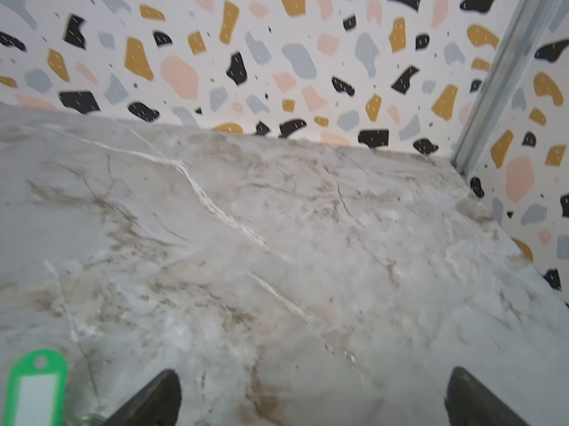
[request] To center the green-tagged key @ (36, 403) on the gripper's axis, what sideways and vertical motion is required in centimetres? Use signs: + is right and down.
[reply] [-13.7, +4.9]
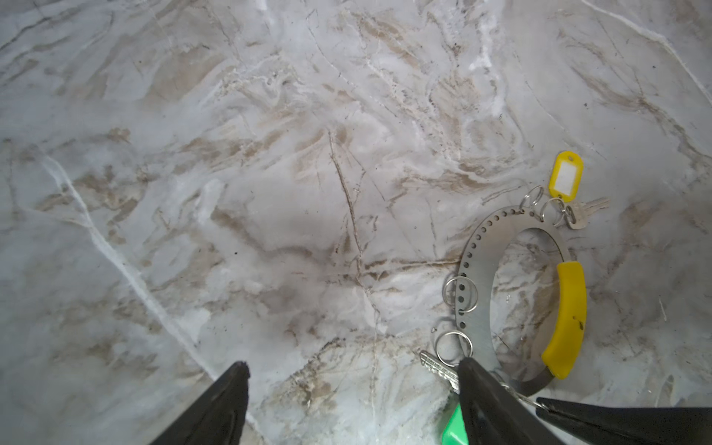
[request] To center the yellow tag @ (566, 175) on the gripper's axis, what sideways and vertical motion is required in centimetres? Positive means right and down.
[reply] [+19.3, -3.3]
